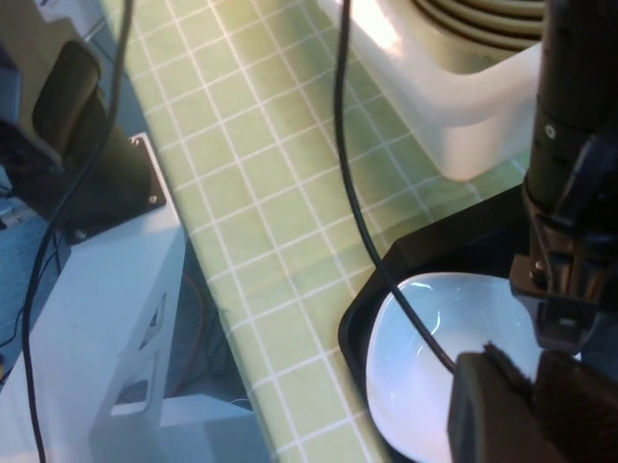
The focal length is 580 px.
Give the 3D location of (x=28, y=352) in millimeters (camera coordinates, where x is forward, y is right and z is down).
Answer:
(521, -253, 109)

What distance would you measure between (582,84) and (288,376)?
0.28 metres

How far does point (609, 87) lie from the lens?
8.82 inches

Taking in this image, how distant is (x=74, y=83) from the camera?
41.7 centimetres

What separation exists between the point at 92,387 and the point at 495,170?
1.290 ft

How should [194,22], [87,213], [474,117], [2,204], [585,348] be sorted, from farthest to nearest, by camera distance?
[2,204], [194,22], [87,213], [585,348], [474,117]

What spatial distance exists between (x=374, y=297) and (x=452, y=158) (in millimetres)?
116

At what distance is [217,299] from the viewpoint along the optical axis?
45.8 cm

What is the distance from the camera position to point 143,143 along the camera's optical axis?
542mm

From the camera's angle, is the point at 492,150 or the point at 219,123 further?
the point at 219,123

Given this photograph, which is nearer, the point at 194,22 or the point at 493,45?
the point at 493,45

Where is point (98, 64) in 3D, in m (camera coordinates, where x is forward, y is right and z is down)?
(0.447, -0.161, -0.128)

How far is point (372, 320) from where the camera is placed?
1.352ft

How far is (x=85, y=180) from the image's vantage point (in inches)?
17.92

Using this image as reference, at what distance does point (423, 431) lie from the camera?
37.3 cm

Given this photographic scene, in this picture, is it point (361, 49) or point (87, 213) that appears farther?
point (87, 213)

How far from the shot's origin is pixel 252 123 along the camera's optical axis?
525mm

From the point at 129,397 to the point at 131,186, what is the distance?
230mm

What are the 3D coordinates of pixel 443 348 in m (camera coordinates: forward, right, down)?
(0.401, 0.092, 0.081)

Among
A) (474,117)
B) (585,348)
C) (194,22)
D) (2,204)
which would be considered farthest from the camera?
(2,204)

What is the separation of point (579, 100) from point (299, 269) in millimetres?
262

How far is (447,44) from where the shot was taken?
45.0 cm
